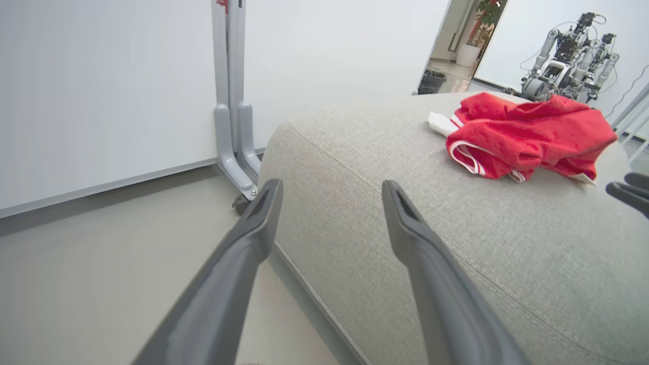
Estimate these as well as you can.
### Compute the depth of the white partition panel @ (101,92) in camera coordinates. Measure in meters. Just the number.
0.473

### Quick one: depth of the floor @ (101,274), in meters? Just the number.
0.466

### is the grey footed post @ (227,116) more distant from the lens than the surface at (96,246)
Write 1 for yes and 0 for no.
1

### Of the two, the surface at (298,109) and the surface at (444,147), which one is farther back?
surface at (298,109)

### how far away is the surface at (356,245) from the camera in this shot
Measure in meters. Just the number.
0.299

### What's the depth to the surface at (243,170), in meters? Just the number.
0.735

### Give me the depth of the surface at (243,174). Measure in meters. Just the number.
0.690

